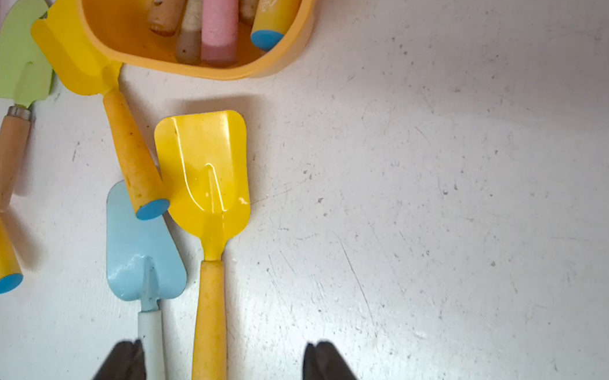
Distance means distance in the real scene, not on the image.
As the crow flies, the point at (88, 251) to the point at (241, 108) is 17.9 centimetres.
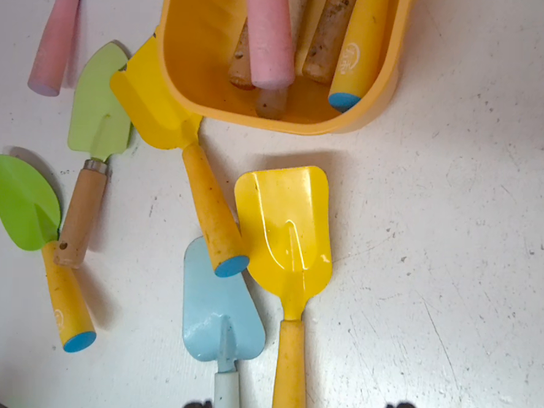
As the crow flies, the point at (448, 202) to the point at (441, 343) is 8.4 centimetres.
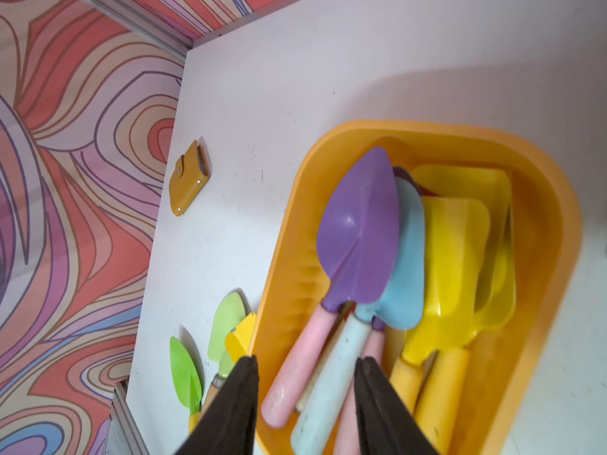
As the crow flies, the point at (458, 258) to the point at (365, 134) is 9.5 centimetres.
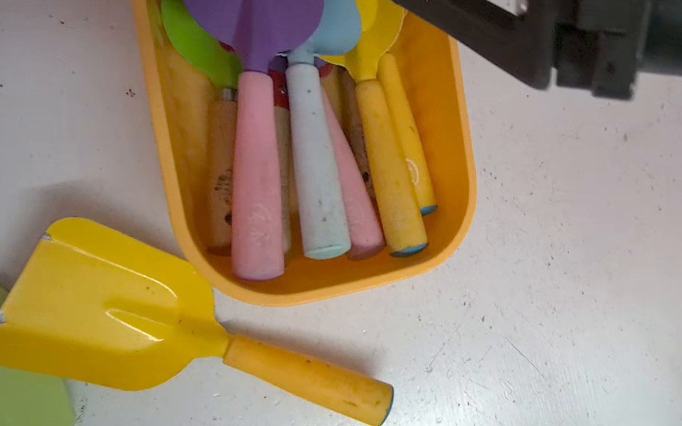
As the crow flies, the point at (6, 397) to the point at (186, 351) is 7.7 centimetres.
